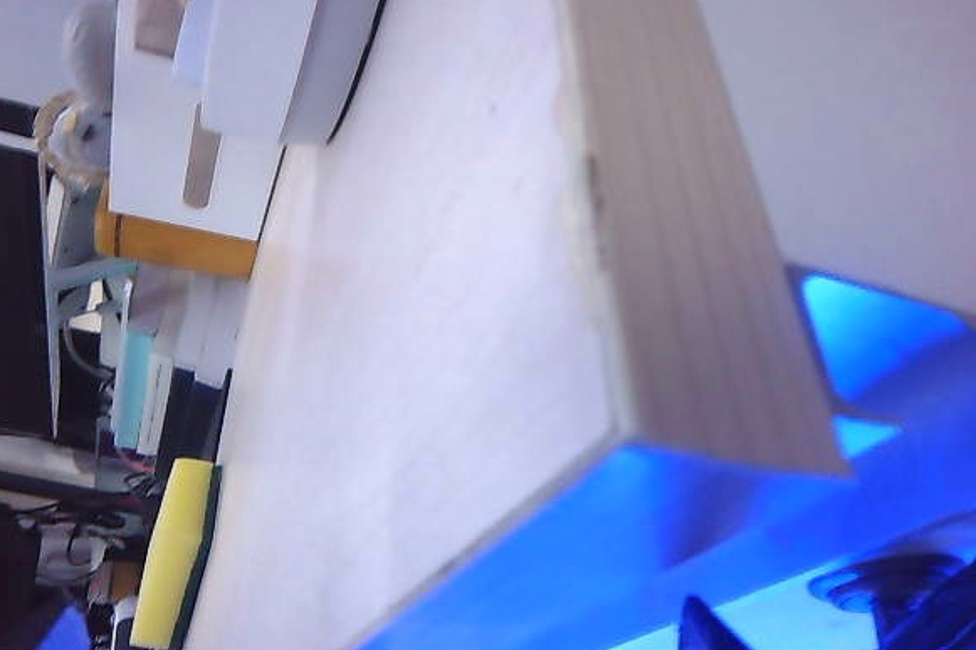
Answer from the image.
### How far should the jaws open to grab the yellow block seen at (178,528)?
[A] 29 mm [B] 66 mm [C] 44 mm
[A] 29 mm

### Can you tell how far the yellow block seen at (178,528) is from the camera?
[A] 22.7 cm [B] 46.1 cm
[B] 46.1 cm

